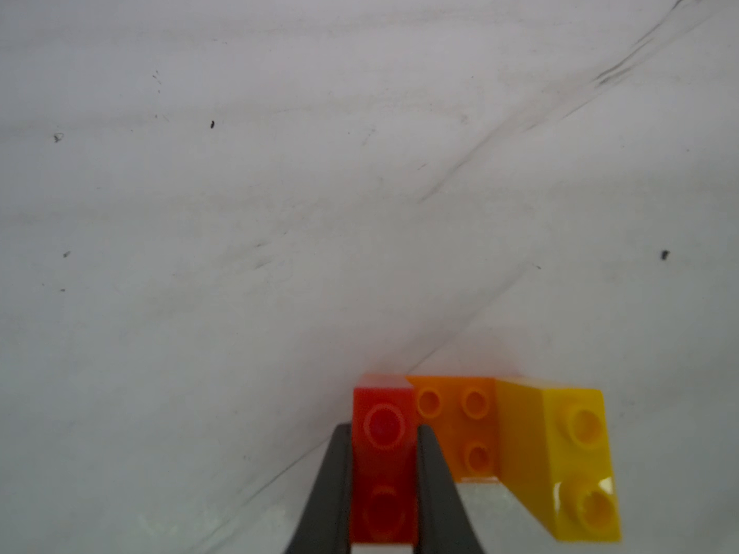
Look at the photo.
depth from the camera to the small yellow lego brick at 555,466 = 85 millimeters
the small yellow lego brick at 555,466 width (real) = 31 millimeters
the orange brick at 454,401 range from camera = 115 millimeters
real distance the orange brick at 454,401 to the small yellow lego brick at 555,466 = 35 millimeters
